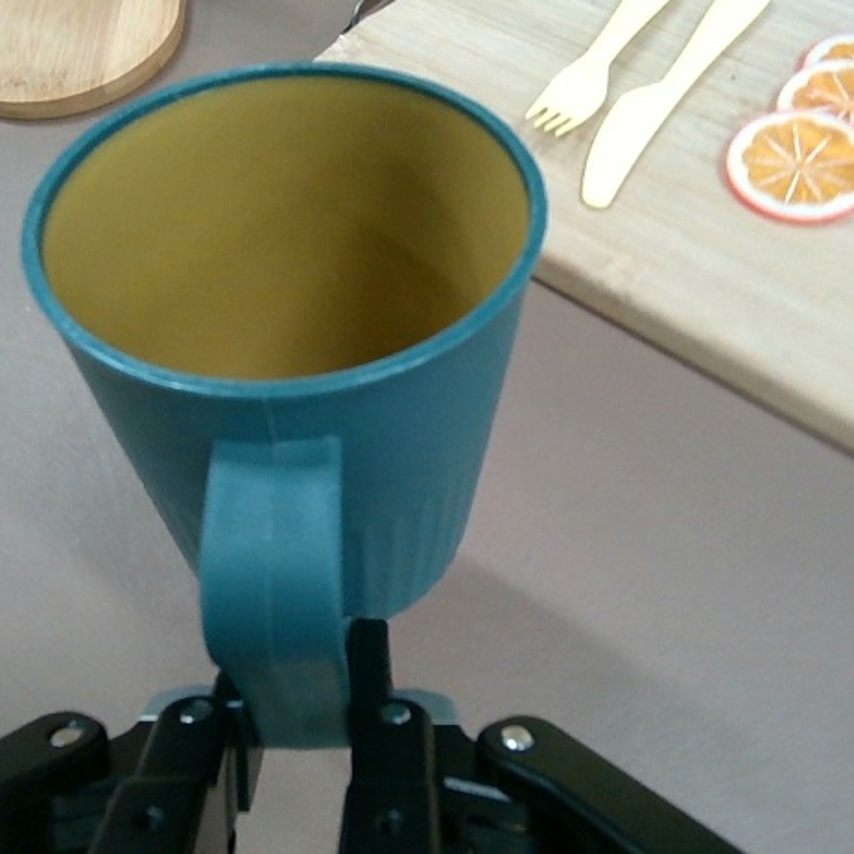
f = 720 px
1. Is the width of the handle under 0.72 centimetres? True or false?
False.
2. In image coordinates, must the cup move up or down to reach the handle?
Down.
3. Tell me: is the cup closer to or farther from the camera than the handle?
Farther.
